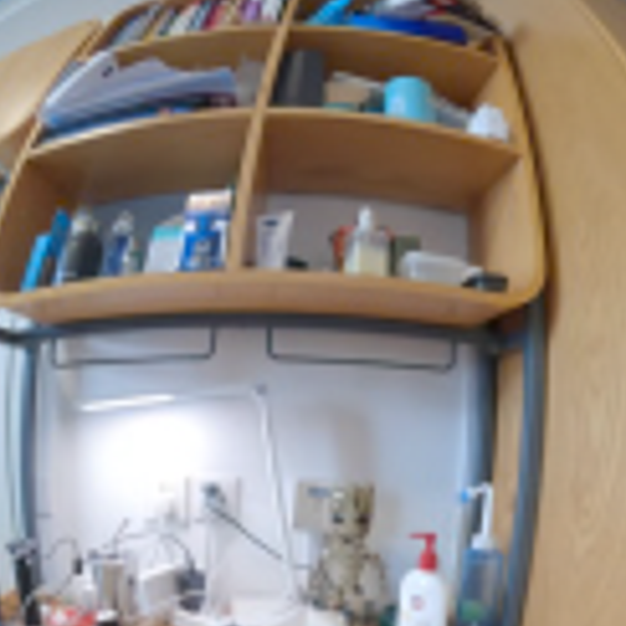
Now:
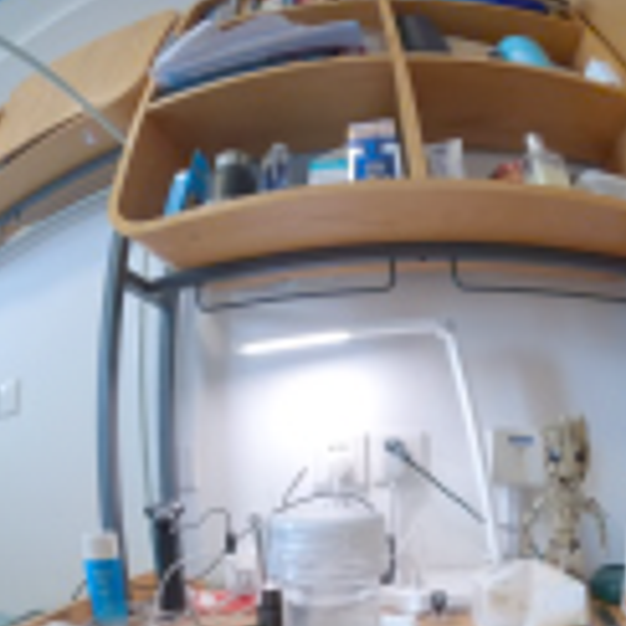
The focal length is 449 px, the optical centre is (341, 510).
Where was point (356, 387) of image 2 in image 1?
[183, 434]
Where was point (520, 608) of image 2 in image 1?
out of view
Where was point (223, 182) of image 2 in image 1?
[71, 254]
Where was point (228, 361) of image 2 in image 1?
[78, 402]
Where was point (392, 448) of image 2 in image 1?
[209, 492]
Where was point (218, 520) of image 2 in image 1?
[66, 550]
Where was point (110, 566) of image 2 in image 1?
out of view
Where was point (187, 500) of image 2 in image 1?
[43, 527]
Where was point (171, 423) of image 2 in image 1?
[30, 457]
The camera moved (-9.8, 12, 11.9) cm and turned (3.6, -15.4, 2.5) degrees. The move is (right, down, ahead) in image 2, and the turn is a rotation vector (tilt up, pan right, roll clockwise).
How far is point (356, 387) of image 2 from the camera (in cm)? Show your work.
Same point in image 1: (183, 434)
Lens distortion: too large to triangulate
Estimated depth ~ 70.3 cm
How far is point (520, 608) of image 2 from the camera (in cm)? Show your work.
Same point in image 1: out of view, so can't triangulate
Estimated depth ~ 47.5 cm
